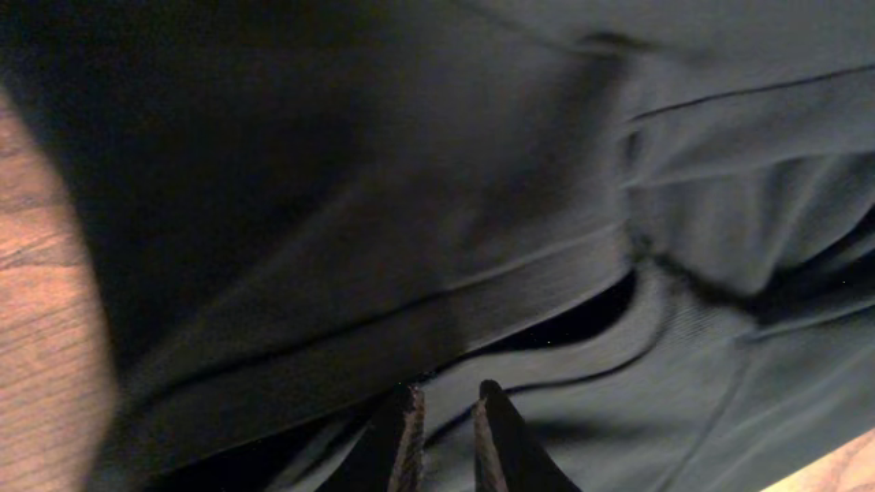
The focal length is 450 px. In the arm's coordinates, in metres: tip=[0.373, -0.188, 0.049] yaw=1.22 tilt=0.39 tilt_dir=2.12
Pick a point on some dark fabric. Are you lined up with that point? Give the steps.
Dark fabric: pixel (375, 176)
Where the gripper would land: (394, 318)
Gap right in the picture: about -0.007 m
Gap up in the picture: about 0.048 m
Picture right, in the arm's axes = (cos(yaw), sin(yaw)) = (cos(1.22), sin(1.22)) = (0.344, 0.939)
Picture up, in the arm's axes = (-sin(yaw), cos(yaw)) = (-0.939, 0.344)
Move = gap right * picture right + gap up * picture up = -0.007 * (0.344, 0.939) + 0.048 * (-0.939, 0.344) = (-0.047, 0.010) m
Goal = tip + move = (0.373, -0.188) + (-0.047, 0.010) = (0.326, -0.178) m
Length of the move = sqrt((-0.047)^2 + 0.010^2) = 0.048 m
Lined up (within 0.02 m)? 0.048 >= 0.02, so no
